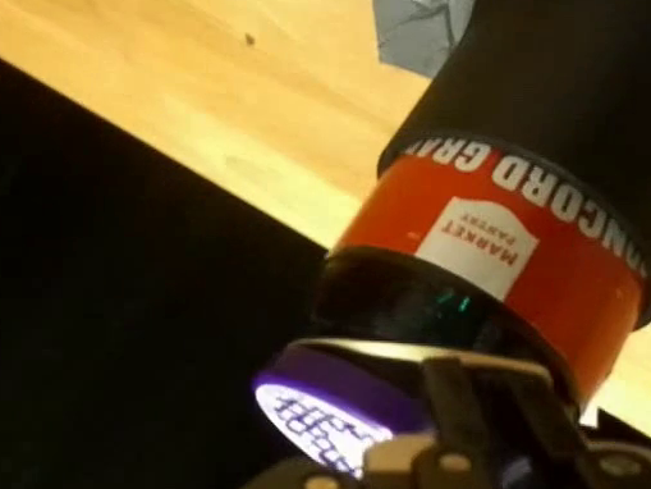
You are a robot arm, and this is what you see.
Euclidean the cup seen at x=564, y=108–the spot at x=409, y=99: 12.9 cm
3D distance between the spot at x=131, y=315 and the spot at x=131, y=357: 3.6 cm
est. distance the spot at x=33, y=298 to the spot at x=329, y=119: 46.8 cm
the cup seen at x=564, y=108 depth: 21.3 cm
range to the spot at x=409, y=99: 33.8 cm
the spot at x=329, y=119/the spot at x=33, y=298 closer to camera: The spot at x=329, y=119
